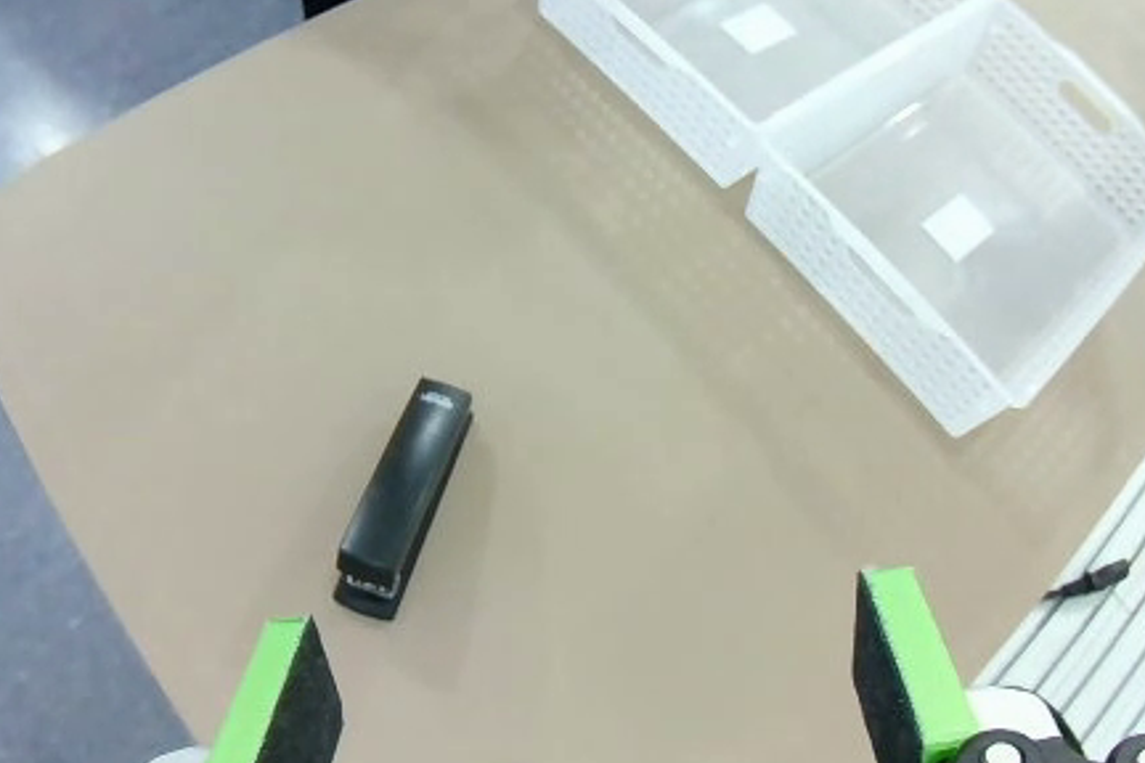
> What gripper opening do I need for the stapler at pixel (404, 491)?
3.4cm
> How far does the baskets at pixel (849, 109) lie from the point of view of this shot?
58.4cm
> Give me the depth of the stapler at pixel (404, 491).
44.5cm
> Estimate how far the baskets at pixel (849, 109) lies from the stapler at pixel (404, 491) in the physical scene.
37.8cm
